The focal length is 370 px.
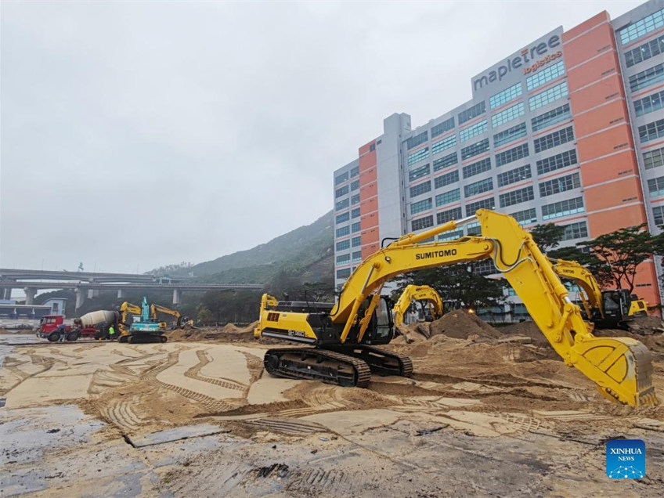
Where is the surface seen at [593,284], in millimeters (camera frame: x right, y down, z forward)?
(12629, 1725, 17904)

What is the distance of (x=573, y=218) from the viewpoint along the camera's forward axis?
132 ft

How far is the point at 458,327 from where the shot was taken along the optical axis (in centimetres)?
2179

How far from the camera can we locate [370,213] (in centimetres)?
6769

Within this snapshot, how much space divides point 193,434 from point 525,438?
4445 millimetres

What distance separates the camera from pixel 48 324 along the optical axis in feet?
111

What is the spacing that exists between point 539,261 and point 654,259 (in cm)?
3827

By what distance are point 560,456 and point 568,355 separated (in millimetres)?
2557

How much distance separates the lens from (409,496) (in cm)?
325

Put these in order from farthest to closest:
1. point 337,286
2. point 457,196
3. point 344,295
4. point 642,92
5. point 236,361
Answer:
point 337,286 → point 457,196 → point 642,92 → point 236,361 → point 344,295

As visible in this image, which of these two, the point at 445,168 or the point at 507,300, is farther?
the point at 445,168

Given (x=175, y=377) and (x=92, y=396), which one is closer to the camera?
(x=92, y=396)

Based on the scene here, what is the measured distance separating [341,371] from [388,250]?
326 cm

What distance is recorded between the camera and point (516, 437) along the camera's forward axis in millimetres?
4882

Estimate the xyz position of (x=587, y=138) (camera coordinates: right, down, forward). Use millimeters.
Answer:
(27447, -11887, 39746)

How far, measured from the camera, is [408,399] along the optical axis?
752 cm

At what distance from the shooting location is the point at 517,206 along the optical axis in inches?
1791

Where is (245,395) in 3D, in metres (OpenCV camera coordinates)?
(-1.94, 3.28, 8.30)

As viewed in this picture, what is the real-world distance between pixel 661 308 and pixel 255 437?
40.4 m

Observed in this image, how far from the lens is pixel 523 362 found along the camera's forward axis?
39.8 ft

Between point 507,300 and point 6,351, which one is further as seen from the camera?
point 507,300

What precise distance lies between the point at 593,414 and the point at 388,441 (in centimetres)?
351

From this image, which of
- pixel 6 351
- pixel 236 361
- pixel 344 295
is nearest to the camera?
pixel 344 295
